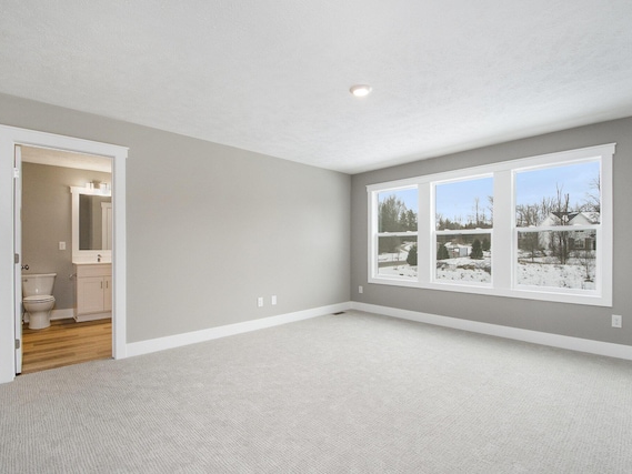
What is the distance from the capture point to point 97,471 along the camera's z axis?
73.8 inches

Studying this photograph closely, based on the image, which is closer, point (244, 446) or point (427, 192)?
point (244, 446)

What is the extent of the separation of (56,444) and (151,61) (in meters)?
2.61

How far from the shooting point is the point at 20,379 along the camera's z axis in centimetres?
317

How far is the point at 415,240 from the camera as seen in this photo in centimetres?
542

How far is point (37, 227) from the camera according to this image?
5577 millimetres

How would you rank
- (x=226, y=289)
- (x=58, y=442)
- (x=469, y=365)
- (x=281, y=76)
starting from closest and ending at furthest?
(x=58, y=442) < (x=281, y=76) < (x=469, y=365) < (x=226, y=289)

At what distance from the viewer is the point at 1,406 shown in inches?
104

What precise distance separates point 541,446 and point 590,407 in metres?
0.82

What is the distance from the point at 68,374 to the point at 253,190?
9.55 feet

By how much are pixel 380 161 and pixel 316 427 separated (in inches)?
160

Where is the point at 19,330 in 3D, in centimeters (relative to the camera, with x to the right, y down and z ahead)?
(-280, 88, 332)

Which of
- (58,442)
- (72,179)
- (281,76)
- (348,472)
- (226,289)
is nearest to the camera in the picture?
(348,472)

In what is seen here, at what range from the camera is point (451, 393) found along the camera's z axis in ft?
8.91

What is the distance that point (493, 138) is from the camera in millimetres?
4135

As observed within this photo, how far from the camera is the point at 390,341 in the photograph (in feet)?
13.6

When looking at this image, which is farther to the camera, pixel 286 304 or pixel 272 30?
pixel 286 304

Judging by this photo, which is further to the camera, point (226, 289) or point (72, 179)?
point (72, 179)

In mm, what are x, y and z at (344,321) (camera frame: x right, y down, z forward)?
(456, 1310, 5224)

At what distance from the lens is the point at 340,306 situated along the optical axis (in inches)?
239

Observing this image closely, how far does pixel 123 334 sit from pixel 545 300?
190 inches

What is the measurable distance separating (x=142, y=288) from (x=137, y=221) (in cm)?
75

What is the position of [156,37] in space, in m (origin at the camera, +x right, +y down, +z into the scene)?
(-1.02, -1.28, 2.21)
